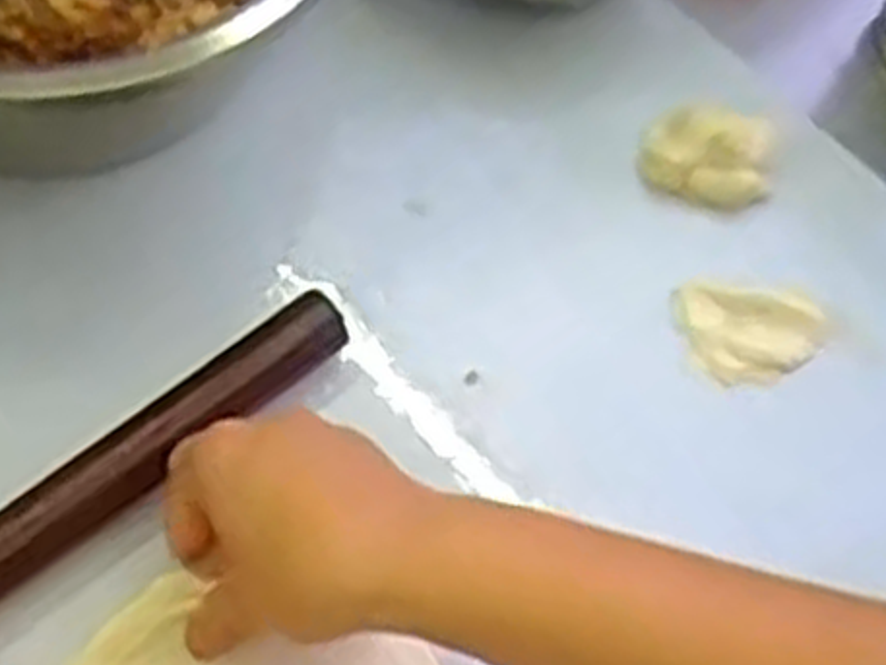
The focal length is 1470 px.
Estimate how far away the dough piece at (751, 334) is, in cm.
58.9
